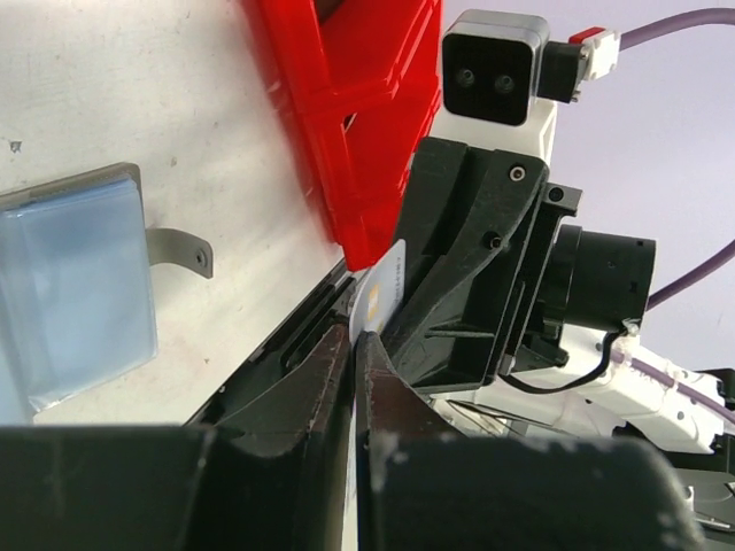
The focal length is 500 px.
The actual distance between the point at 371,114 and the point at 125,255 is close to 13 in.
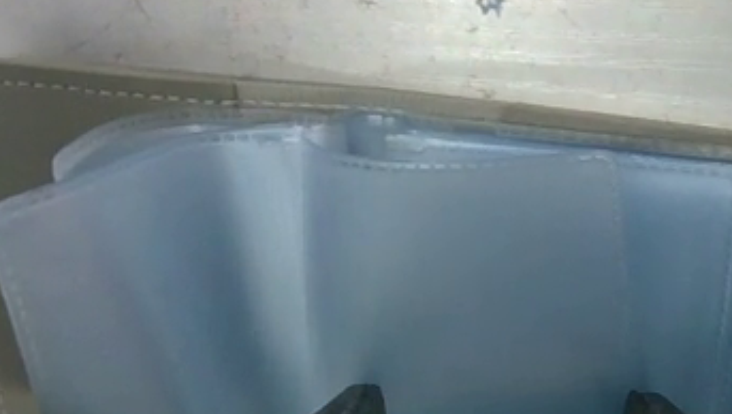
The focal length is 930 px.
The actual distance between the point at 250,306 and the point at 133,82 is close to 2 in.
